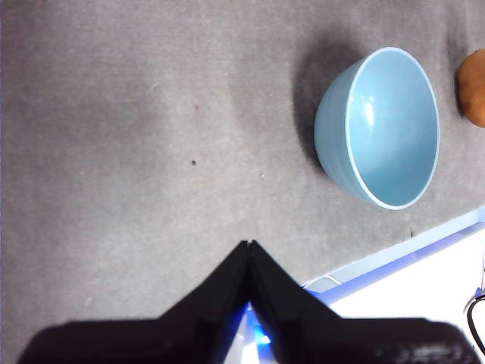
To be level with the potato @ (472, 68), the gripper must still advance 32.0 centimeters.
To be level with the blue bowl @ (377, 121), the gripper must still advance 21.7 centimeters.
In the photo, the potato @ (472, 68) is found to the right of the gripper.
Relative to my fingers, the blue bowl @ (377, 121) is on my right.
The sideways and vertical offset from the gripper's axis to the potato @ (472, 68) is 26.2 centimeters right and 5.5 centimeters up.
